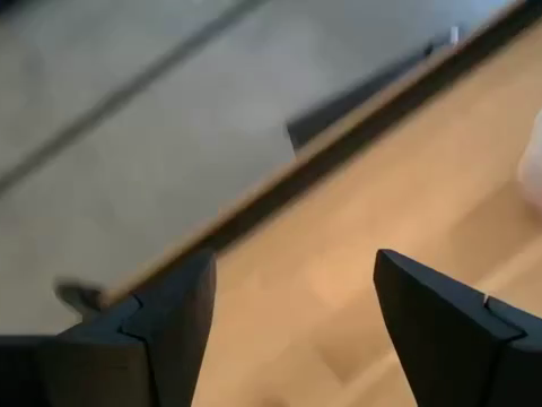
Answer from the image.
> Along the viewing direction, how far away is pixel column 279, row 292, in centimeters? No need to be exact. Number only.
32
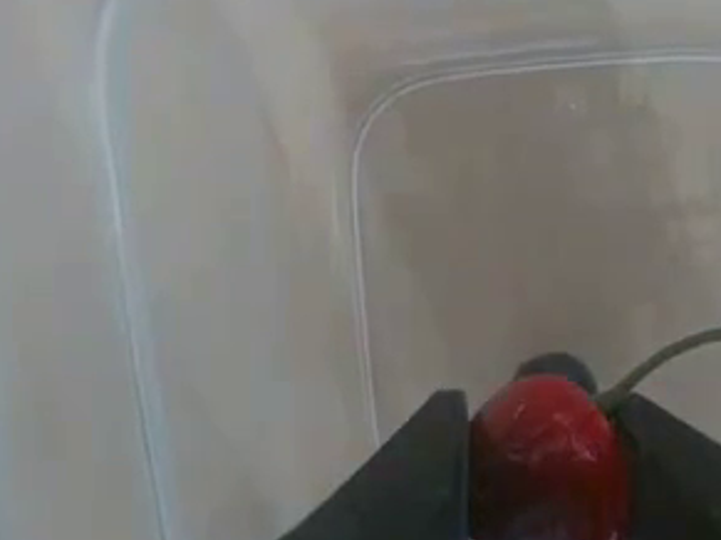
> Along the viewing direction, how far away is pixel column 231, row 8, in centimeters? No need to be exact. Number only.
13
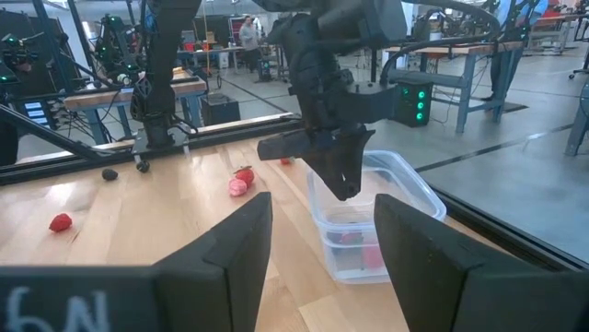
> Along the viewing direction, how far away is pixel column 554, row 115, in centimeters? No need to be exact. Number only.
349
